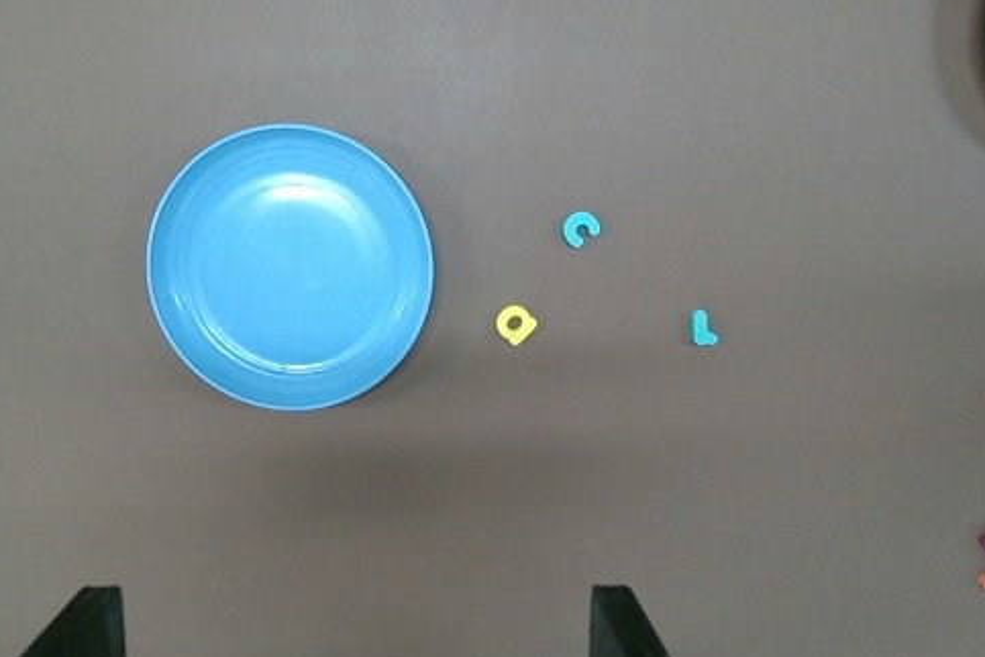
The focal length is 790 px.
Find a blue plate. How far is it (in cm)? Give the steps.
Position in the image: (290, 268)
Opposite edges: (147, 268), (435, 268)
Apparent size = 435 − 147 = 288 px
True size ≈ 20.0 cm
Distance from the camera = focal length × true size / apparent size = 790 × 20.0 / 288 = 54.9 cm
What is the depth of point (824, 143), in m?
0.54
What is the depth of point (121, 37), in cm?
54.5
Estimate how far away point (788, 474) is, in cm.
57.8
